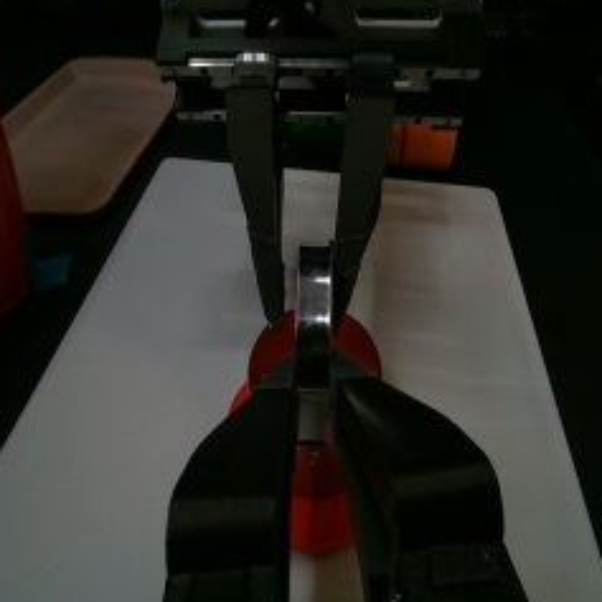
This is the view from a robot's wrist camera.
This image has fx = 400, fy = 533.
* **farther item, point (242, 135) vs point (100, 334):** point (100, 334)
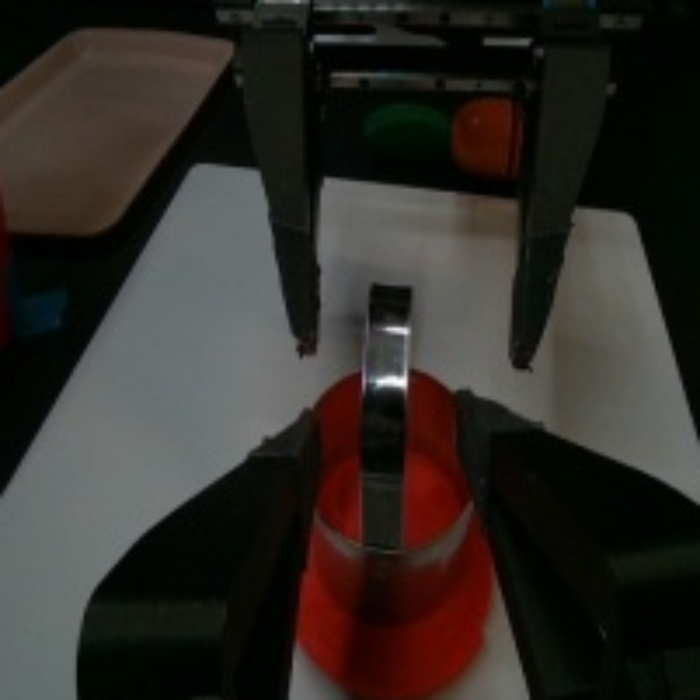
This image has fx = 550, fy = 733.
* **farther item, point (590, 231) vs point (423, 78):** point (590, 231)
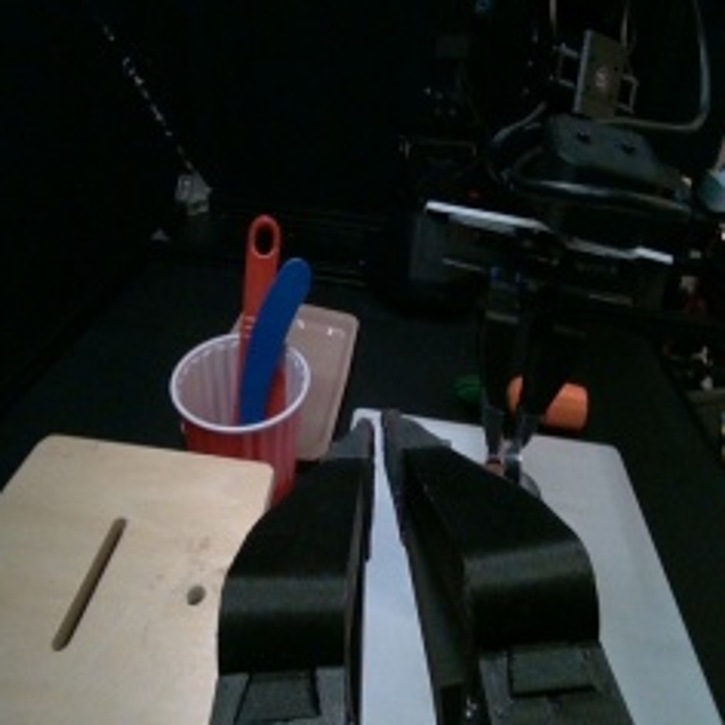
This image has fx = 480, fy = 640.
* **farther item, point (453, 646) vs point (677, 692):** point (677, 692)
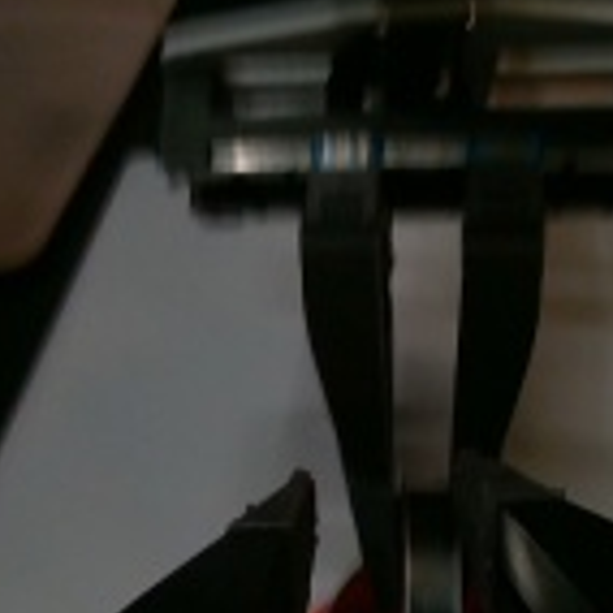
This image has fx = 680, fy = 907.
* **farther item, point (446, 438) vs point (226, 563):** point (446, 438)
